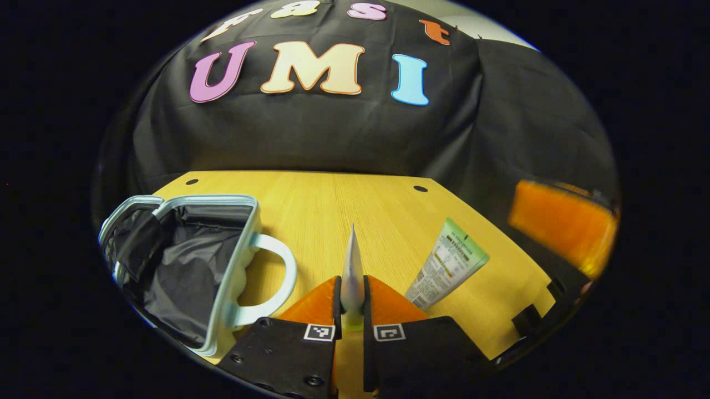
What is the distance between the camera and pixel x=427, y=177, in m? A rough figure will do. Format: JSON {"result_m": 0.72}
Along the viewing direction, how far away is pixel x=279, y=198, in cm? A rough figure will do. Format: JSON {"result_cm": 43}
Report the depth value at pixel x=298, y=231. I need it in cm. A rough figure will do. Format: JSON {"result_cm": 32}
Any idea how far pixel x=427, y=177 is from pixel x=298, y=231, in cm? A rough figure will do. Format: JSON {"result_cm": 62}
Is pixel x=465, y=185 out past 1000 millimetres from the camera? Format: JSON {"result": false}
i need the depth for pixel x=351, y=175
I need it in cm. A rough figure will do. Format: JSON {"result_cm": 63}
